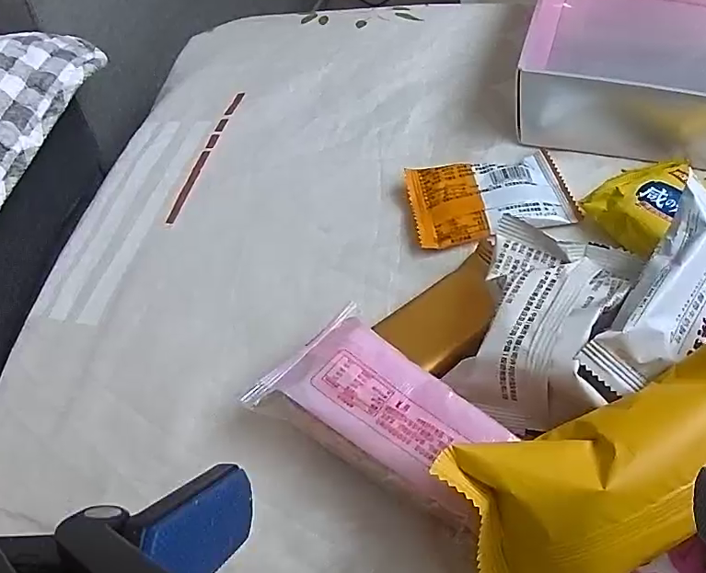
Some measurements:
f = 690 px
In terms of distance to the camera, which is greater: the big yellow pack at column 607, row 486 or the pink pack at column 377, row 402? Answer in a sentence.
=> The pink pack sits farther back.
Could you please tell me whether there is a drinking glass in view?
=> No, there isn't.
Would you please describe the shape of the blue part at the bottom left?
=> It is a flat, elongated, roughly rectangular pad with angled corners.
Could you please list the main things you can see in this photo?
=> Wrapped snacks, a box, a pale cloth, a checked cushion or fabric
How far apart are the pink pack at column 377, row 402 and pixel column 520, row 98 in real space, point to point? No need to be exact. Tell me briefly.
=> Close to 18 cm.
